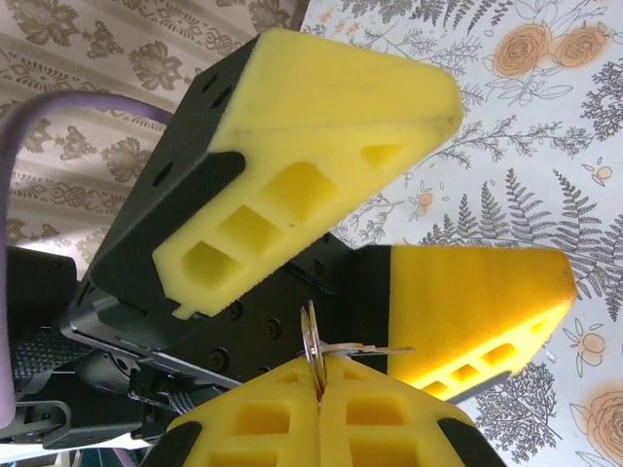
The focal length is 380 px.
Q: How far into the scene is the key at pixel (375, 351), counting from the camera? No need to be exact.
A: That's 12 centimeters.
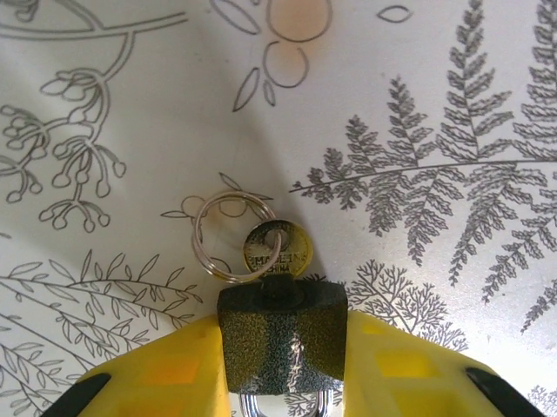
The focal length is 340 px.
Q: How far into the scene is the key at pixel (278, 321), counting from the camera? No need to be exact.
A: That's 8 centimeters.
